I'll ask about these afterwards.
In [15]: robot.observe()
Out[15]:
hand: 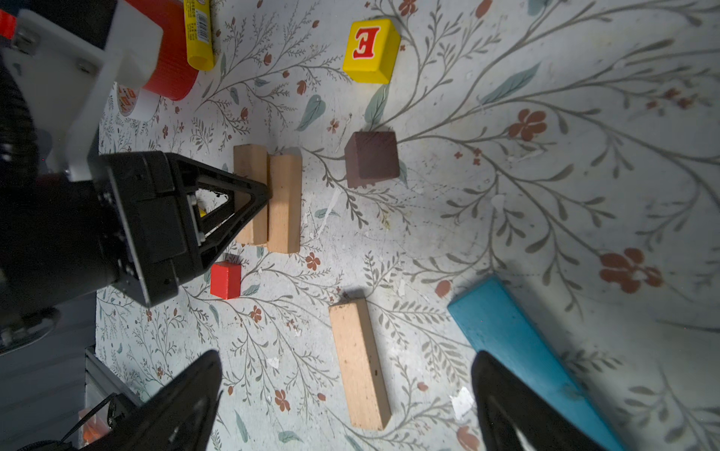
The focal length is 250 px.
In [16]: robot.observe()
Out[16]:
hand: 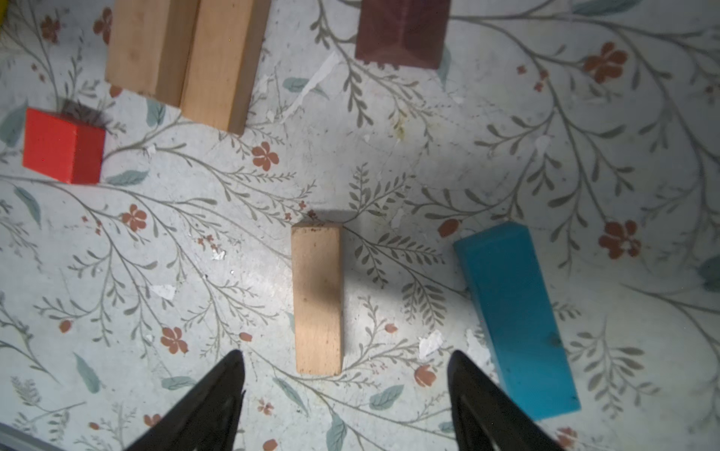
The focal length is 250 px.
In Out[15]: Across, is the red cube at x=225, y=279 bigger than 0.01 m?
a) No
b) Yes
b
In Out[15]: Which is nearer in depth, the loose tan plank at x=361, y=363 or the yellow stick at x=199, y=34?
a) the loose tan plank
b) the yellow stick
a
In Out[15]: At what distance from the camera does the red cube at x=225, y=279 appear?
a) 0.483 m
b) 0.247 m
b
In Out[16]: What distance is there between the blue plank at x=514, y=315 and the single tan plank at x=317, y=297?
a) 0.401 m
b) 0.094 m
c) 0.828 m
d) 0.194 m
b
